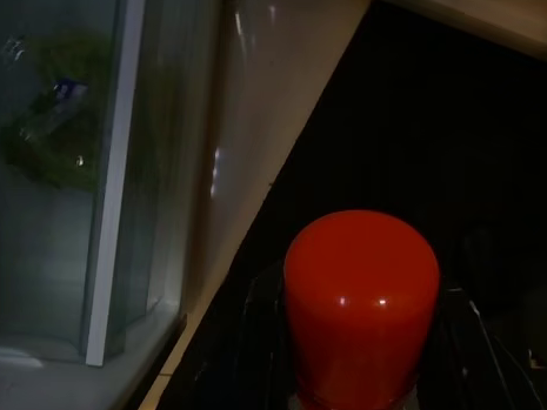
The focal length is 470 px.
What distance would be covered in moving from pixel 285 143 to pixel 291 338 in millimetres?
549

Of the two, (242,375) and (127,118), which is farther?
(127,118)

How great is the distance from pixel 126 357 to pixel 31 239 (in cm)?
17.6

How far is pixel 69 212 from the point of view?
47.1cm

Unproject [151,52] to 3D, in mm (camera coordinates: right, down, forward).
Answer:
(-80, -101, 321)

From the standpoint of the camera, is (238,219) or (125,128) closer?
(125,128)

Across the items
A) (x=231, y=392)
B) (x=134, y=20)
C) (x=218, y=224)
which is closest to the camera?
(x=231, y=392)

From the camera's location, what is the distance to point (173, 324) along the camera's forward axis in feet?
1.69

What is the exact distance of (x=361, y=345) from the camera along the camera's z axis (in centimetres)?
6.9

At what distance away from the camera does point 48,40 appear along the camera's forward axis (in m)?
0.45

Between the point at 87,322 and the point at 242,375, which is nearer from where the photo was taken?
the point at 242,375

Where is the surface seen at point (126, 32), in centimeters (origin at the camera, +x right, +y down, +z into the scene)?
(-8.8, -10.5, 29.6)

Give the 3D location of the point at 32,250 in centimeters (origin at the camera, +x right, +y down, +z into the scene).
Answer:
(-23.2, 4.5, 47.3)

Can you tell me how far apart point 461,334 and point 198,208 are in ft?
1.76

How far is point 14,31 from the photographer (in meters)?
0.45

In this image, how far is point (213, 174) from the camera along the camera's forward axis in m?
0.60

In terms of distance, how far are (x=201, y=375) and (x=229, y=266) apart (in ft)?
1.76

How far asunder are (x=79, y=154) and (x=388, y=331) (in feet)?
1.46

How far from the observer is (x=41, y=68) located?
45.5 cm

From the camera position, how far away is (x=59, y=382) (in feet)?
1.03

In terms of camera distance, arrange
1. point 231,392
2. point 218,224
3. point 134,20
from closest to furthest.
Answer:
1. point 231,392
2. point 134,20
3. point 218,224

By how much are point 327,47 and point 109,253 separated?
43.2cm

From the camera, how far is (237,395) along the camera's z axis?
0.07 metres
